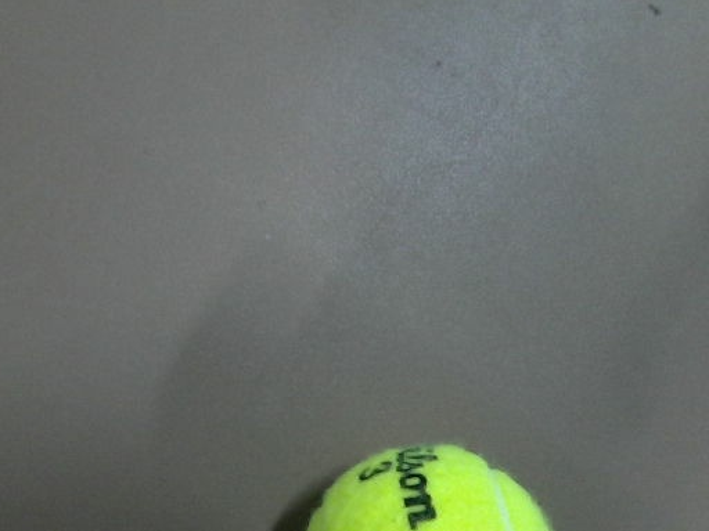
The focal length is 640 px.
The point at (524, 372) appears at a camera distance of 0.22 m.
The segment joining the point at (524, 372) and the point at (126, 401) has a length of 0.13 m.
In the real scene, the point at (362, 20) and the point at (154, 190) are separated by 0.09 m, point to point.
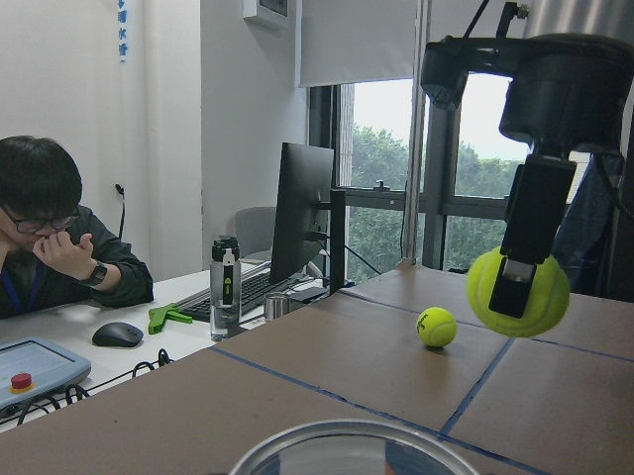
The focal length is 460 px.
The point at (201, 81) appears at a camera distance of 2.28 m.
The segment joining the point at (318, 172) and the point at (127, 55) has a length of 1.61 m.
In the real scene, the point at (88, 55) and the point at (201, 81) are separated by 0.70 m, point to point.
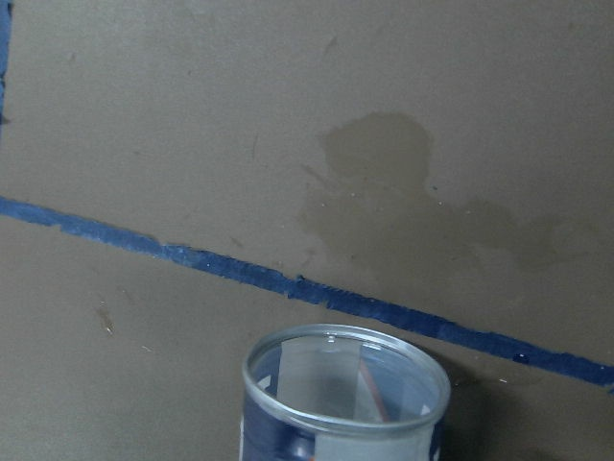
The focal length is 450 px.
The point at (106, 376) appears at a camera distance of 0.23 m.
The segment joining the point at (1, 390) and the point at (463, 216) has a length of 0.26 m.
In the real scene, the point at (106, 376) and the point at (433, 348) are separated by 0.17 m, point to point.
